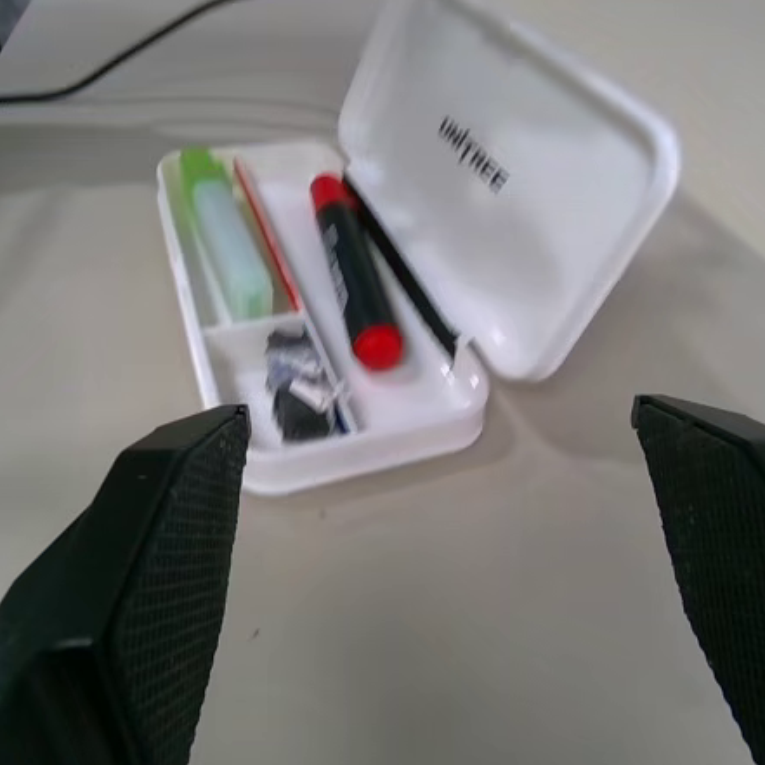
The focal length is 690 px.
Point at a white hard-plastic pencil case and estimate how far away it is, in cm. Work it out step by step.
Pixel: (521, 233)
Opposite edges: (199, 388), (611, 82)
Size in pixels = √((611 - 199)² + (388 - 82)²) = 513 px
Real size ≈ 15.1 cm
Depth = focal length · real size / size in pixels = 690 · 15.1 / 513 = 20.3 cm
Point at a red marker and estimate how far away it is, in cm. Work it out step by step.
Pixel: (361, 299)
Opposite edges: (331, 279), (373, 266)
Size in pixels = √((373 - 331)² + (279 - 266)²) = 44 px
Real size ≈ 1.6 cm
Depth = focal length · real size / size in pixels = 690 · 1.6 / 44 = 25.1 cm
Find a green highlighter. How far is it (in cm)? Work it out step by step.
Pixel: (231, 250)
Opposite edges: (199, 243), (246, 224)
Size in pixels = √((246 - 199)² + (243 - 224)²) = 51 px
Real size ≈ 2.0 cm
Depth = focal length · real size / size in pixels = 690 · 2.0 / 51 = 27.1 cm
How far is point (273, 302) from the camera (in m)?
0.250
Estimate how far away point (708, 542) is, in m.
0.080
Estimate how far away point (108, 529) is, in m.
0.065
